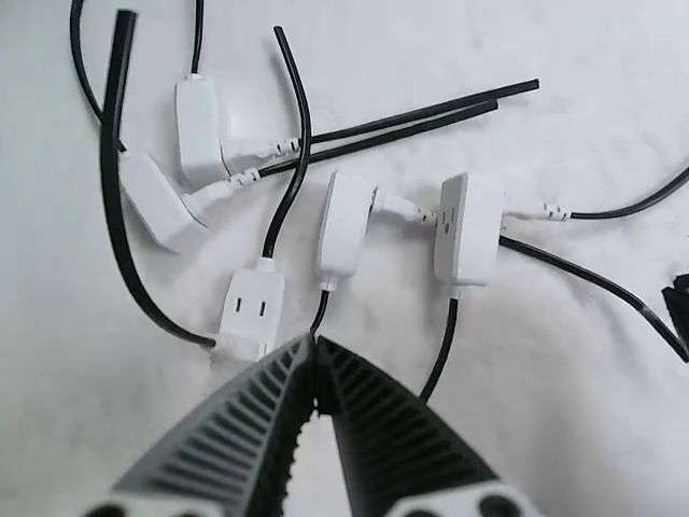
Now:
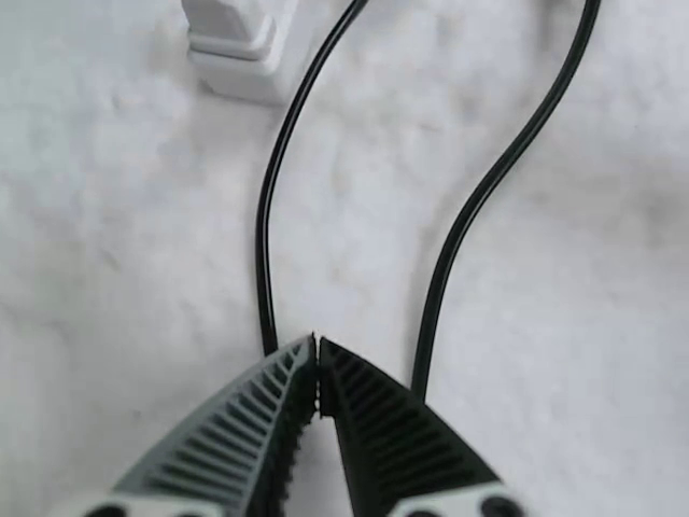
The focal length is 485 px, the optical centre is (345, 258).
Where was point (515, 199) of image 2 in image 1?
hidden
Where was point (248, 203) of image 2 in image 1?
hidden
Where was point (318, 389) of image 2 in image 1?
on the gripper
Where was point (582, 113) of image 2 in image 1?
[454, 370]
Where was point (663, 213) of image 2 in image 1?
[504, 433]
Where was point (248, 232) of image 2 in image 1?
hidden
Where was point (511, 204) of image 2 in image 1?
hidden
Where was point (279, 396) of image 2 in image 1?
on the gripper
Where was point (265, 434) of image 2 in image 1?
on the gripper
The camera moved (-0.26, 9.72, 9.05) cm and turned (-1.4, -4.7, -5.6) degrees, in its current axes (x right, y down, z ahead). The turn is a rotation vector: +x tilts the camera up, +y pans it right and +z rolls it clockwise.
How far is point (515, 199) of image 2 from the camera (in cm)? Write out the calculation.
Same point in image 1: hidden, so can't triangulate
Estimated depth ≈ 14.2 cm
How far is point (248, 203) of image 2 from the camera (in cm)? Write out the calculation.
Same point in image 1: hidden, so can't triangulate
Estimated depth ≈ 15.4 cm
